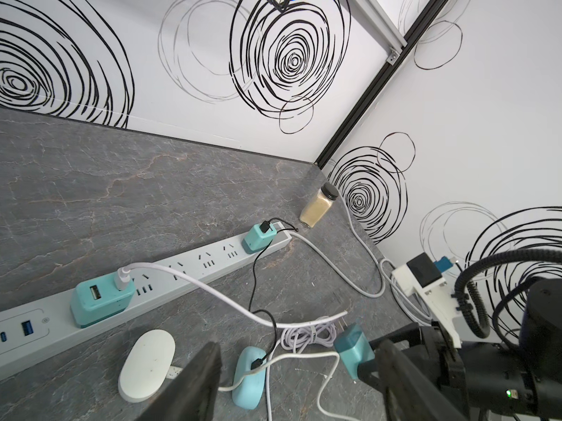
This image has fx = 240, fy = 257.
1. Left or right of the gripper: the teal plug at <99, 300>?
left
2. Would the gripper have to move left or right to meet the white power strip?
left
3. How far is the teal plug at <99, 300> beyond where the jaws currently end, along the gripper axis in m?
roughly 0.087 m
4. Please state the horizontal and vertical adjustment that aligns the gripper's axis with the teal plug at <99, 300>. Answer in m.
left 0.170 m / down 0.066 m
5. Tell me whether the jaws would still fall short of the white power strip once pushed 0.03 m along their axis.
yes
